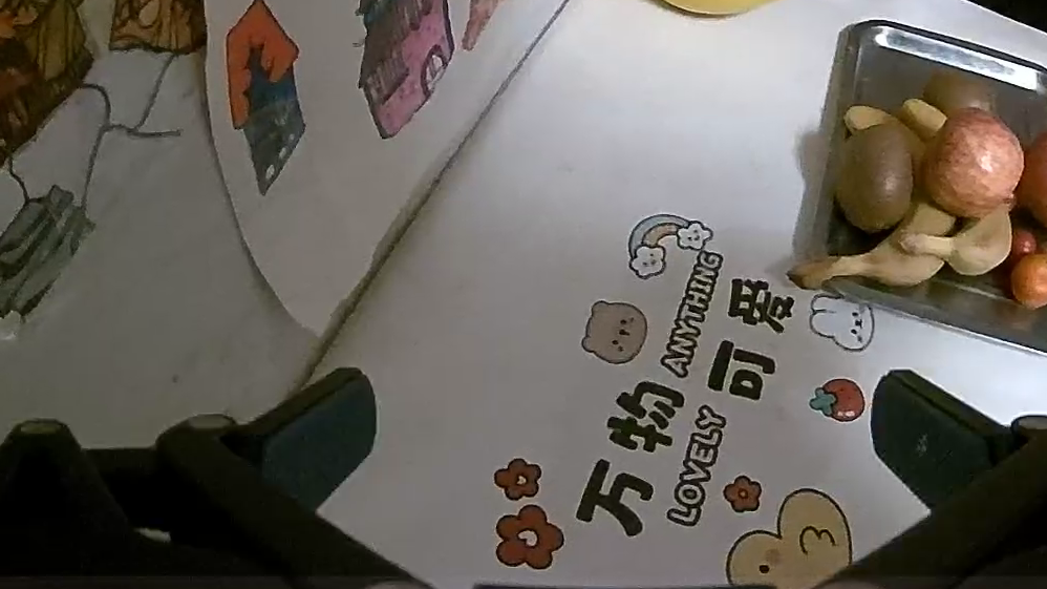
**Question:** How much is the distance from the kiwi at (876, 163) to the rectangular metal tray at (888, 63)?
**Answer:** approx. 18.7 cm

**Question:** How much is the width of the kiwi at (876, 163)?
**Answer:** approx. 4.8 cm

